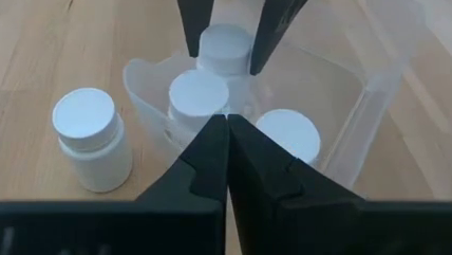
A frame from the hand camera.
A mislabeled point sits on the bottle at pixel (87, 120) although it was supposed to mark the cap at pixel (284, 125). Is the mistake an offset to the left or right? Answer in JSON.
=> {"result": "left"}
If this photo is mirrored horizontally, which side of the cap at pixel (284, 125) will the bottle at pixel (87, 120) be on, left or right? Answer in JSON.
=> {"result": "right"}
